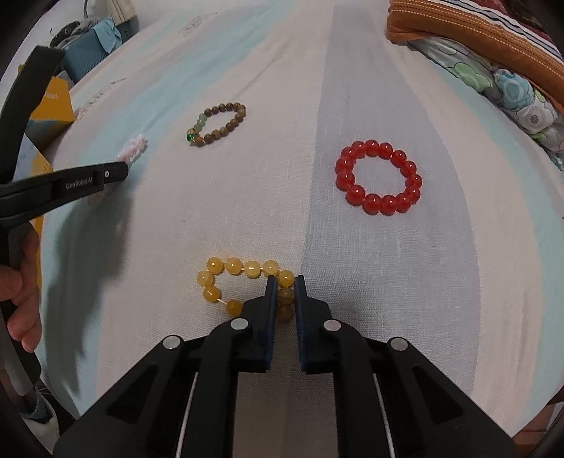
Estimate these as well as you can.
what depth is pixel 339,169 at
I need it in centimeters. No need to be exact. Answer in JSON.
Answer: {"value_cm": 16}
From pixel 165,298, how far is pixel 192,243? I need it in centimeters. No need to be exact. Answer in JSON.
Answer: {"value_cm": 4}
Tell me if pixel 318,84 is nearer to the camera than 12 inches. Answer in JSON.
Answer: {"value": true}
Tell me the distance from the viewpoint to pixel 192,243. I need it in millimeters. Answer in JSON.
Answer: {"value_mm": 134}
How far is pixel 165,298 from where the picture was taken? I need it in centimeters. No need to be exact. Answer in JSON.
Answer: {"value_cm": 12}
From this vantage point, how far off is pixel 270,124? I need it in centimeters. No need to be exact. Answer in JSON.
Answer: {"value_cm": 18}
